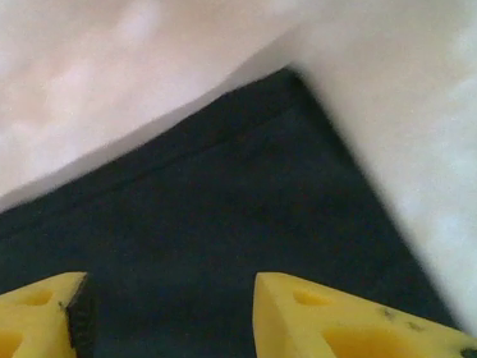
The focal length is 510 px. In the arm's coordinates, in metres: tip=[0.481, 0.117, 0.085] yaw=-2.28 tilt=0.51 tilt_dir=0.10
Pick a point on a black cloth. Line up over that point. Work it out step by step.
Black cloth: at (251, 188)
Spot straight below the gripper: (254, 199)
Error right in the image ≈ -0.001 m
Error up in the image ≈ 0.003 m
Image right, in the arm's axes = (cos(yaw), sin(yaw)) = (cos(-2.28), sin(-2.28)) = (-0.651, -0.759)
Image up, in the arm's axes = (-sin(yaw), cos(yaw)) = (0.759, -0.651)
Move = error right × image right + error up × image up = -0.001 × (-0.651, -0.759) + 0.003 × (0.759, -0.651) = (0.003, -0.001) m
Goal = tip + move = (0.481, 0.117) + (0.003, -0.001) = (0.484, 0.116) m
Length of the move = √(0.003² + (-0.001)²) = 0.003 m
Lined up before moving (within 0.02 m)? 0.003 < 0.02, so yes
